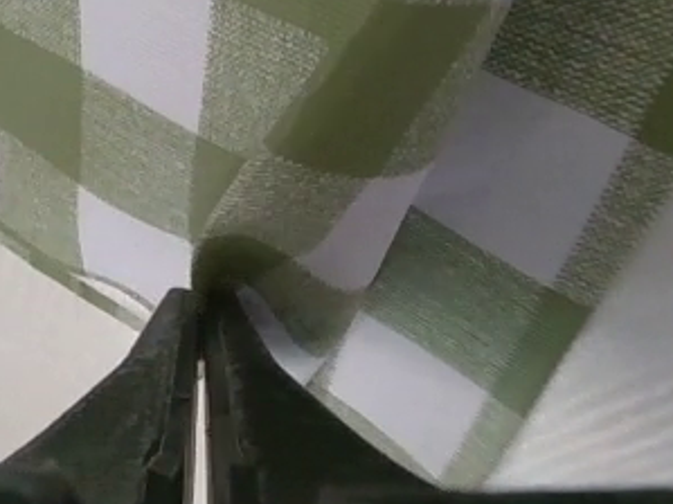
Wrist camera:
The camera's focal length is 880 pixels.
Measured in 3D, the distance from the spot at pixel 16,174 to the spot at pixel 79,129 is 3 cm.
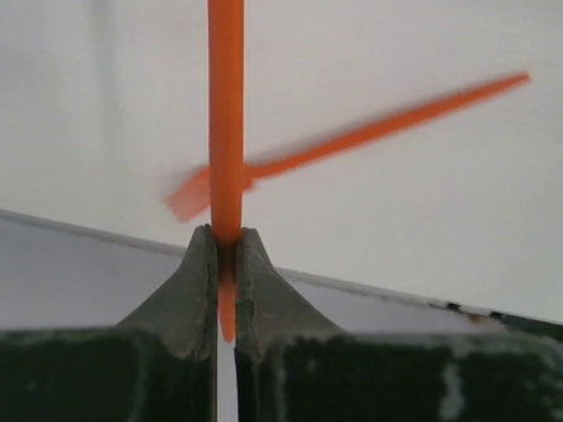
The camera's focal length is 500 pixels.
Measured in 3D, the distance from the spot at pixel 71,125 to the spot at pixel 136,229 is 8 cm.
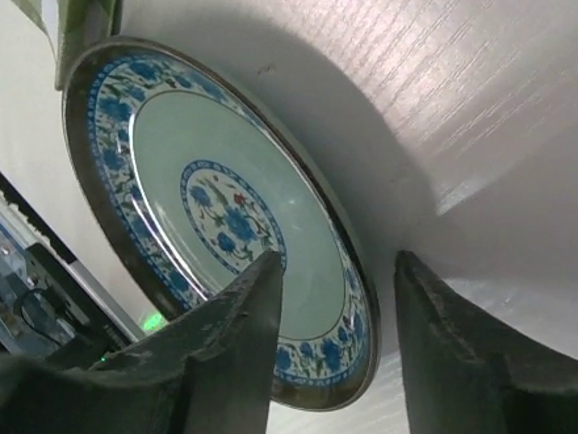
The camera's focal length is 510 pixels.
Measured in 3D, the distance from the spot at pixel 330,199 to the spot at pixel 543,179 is 5 cm.
